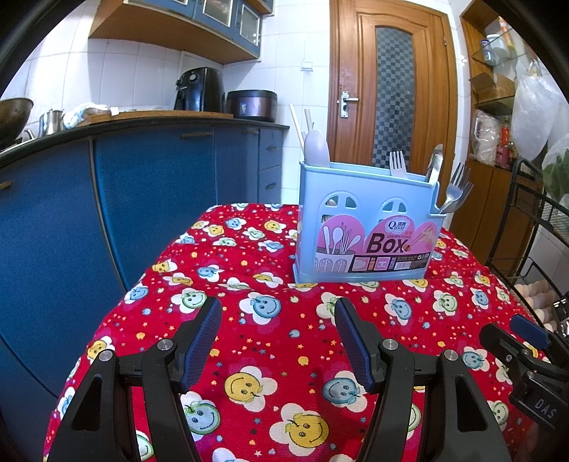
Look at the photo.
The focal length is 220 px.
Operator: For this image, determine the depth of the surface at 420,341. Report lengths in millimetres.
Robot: About 169 millimetres.
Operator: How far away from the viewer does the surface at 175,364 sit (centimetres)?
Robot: About 6.5 centimetres from the camera.
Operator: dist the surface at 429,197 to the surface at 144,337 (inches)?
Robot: approx 12.8 inches
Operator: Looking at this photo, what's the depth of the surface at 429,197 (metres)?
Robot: I'd say 0.200 metres.
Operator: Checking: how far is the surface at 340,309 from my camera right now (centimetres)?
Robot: It's 10.4 centimetres away.
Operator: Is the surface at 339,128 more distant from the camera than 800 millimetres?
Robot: yes
